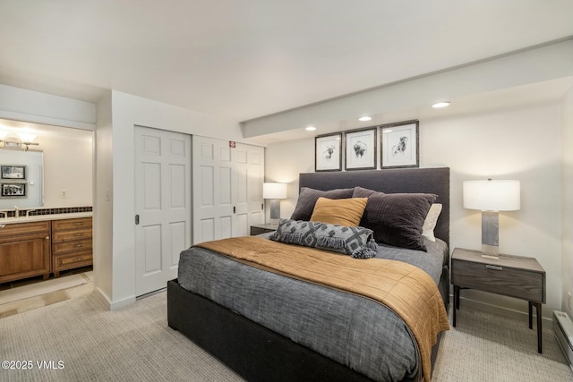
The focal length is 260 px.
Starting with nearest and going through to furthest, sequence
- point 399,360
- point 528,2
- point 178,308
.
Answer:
1. point 399,360
2. point 528,2
3. point 178,308

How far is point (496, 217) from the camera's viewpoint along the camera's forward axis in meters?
2.32

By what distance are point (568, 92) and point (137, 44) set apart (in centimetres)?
333

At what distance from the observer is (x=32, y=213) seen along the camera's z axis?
3758 mm

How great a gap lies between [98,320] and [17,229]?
195cm

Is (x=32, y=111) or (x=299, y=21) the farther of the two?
(x=32, y=111)

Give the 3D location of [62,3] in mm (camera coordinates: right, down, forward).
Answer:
(-1250, -1048, 1425)

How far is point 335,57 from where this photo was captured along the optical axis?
2027 millimetres

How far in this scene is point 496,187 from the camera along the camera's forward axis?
7.09ft

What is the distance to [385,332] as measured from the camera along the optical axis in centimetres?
112

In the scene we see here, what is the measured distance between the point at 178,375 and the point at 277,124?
293cm

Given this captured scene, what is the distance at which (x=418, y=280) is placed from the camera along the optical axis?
1516 mm

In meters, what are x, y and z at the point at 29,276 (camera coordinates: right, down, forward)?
(-3.39, 1.13, 3.37)

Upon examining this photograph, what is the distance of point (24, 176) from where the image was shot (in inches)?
146

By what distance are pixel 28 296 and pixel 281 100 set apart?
3.74m

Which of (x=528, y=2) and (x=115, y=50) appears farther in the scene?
(x=115, y=50)

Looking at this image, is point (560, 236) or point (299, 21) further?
point (560, 236)

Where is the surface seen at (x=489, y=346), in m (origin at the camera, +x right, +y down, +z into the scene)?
(1.59, 1.22, 2.00)

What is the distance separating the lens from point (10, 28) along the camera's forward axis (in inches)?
64.5

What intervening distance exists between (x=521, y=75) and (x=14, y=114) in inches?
178

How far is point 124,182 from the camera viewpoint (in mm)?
2742

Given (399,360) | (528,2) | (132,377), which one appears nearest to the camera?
(399,360)

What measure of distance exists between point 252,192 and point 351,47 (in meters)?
2.83
